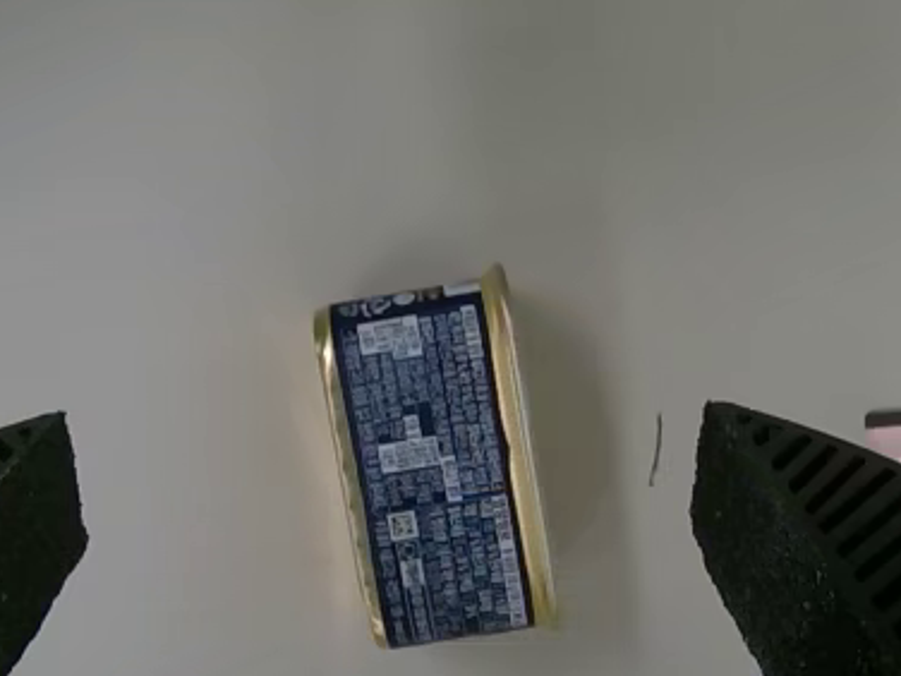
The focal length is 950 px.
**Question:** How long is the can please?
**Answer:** 3.5 in

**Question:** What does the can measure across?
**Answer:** 1.9 in

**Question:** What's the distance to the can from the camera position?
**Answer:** 9.3 in

